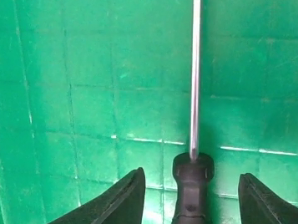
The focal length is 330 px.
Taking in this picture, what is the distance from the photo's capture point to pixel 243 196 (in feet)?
0.419

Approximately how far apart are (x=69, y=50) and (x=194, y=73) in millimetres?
66

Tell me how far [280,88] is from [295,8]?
0.035 meters

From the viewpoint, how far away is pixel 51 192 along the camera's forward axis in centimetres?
20.6

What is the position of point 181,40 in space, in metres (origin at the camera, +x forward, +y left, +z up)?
(0.157, -0.016, 0.033)

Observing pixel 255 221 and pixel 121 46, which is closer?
pixel 255 221

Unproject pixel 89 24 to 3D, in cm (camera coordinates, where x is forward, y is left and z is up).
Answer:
(17.0, 2.8, 4.3)

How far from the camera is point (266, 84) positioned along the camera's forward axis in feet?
0.488

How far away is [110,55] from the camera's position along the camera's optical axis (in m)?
0.170

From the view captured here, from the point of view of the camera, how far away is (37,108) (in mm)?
193

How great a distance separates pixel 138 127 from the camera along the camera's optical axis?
0.176 m

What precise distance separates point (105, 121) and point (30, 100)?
0.045m

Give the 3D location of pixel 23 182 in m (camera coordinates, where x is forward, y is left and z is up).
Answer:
(0.210, 0.077, -0.044)

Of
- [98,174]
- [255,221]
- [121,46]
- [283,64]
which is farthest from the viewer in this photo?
[98,174]

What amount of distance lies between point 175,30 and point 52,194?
0.123 metres

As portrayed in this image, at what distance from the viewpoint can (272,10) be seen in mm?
141

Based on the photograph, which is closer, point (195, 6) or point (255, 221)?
point (255, 221)

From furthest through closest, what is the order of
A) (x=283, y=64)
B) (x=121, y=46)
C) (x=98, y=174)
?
(x=98, y=174) → (x=121, y=46) → (x=283, y=64)

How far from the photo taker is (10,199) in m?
0.218

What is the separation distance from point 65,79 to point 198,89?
2.85 inches

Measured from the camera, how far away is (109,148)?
7.26 inches

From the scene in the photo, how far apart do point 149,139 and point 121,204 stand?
0.239 ft

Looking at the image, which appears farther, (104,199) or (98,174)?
(98,174)
